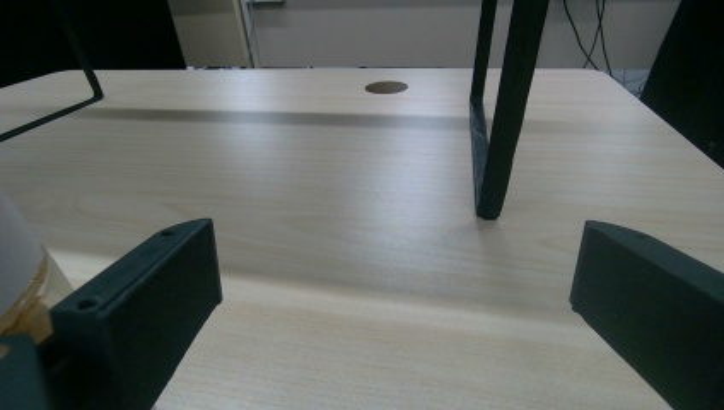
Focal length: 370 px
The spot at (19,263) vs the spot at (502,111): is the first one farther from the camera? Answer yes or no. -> no
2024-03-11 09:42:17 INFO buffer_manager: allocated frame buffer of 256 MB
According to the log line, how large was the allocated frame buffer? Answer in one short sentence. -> The allocated frame buffer was 256 MB.
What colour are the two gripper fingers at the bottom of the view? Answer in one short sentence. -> The gripper fingers are dark, close to black.
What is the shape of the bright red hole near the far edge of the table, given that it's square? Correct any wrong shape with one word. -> Round
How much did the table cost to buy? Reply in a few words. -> Can't tell from the photo.
